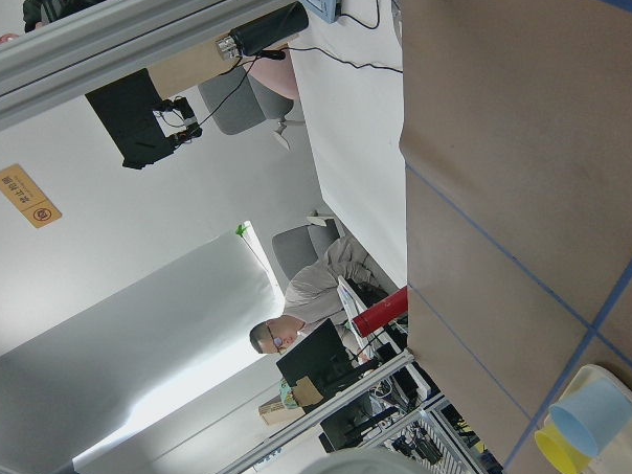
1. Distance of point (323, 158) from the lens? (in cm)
162.4 centimeters.
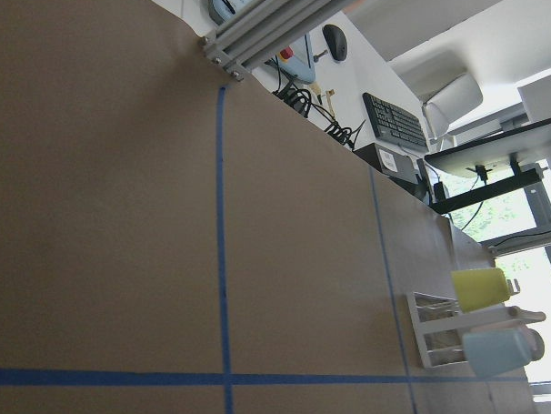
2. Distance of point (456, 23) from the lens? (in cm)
209.3 centimeters.
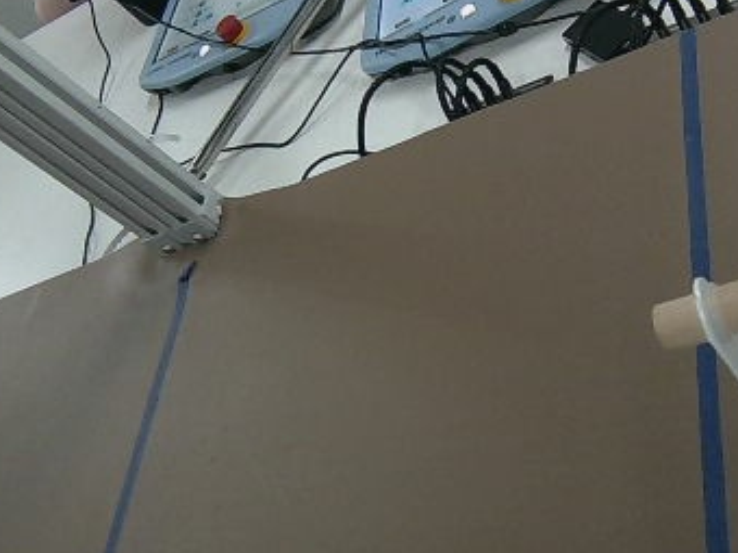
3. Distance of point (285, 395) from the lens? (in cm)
63.0 centimeters.
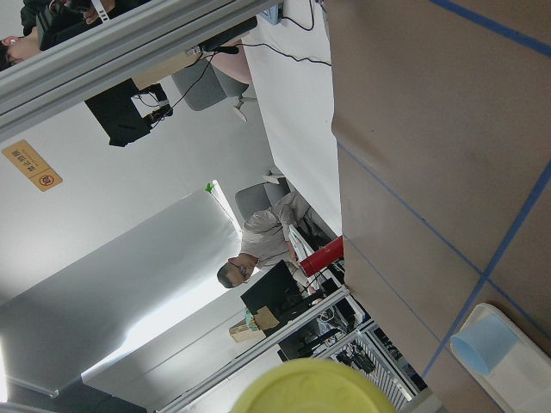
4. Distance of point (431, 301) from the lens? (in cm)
89.5 centimeters.
